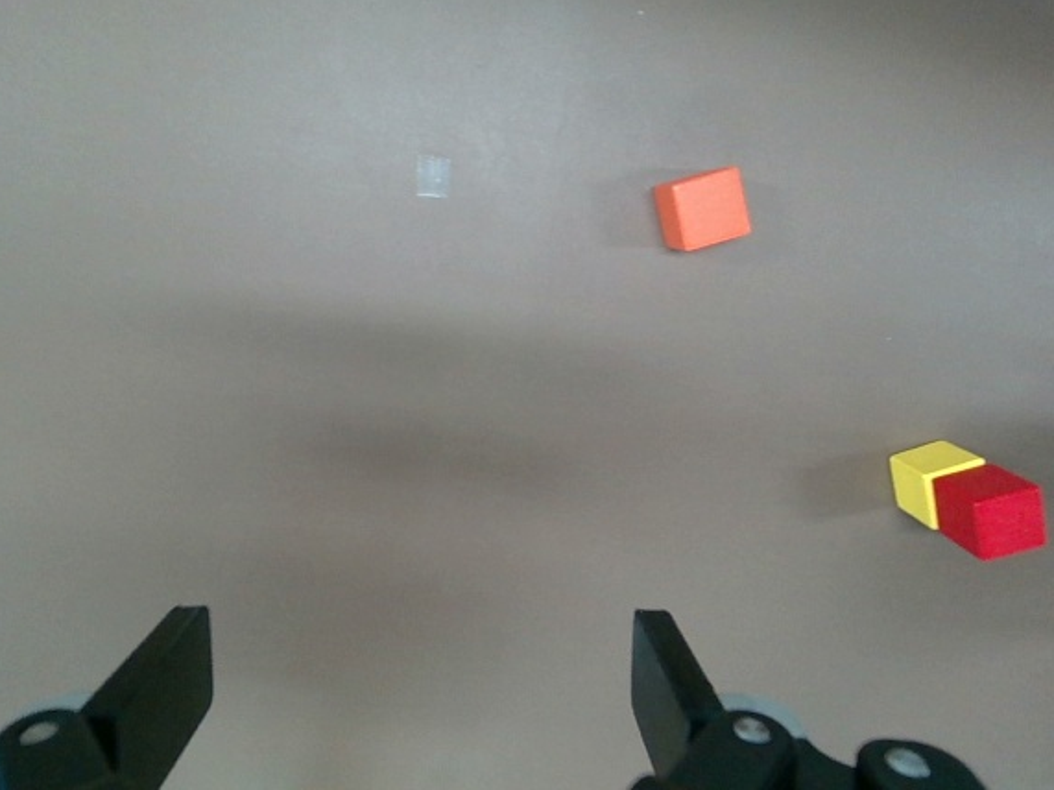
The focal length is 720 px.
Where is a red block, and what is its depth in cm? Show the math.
Position in the image: (990, 508)
Edge pixels: (984, 465), (997, 557)
Apparent size = sqrt((997 - 984)^2 + (557 - 465)^2) = 93 px
Physical size: about 6.9 cm
Distance from the camera = focal length * physical size / apparent size = 720 * 6.9 / 93 = 53.4 cm
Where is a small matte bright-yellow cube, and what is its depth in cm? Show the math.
Position in the image: (916, 467)
Edge pixels: (903, 507), (949, 443)
Apparent size = sqrt((949 - 903)^2 + (507 - 443)^2) = 79 px
Physical size: about 6.5 cm
Distance from the camera = focal length * physical size / apparent size = 720 * 6.5 / 79 = 59.2 cm
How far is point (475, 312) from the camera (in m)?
0.57
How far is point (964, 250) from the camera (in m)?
0.57
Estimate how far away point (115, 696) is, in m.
0.12
